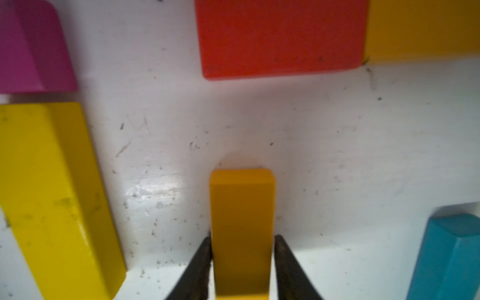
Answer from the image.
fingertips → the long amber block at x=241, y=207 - 1.4 inches
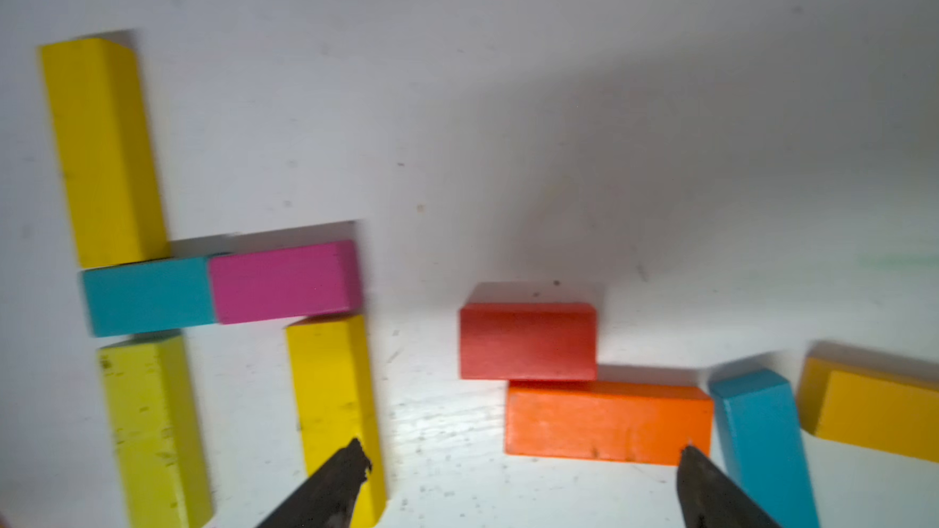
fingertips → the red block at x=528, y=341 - 2.5 inches
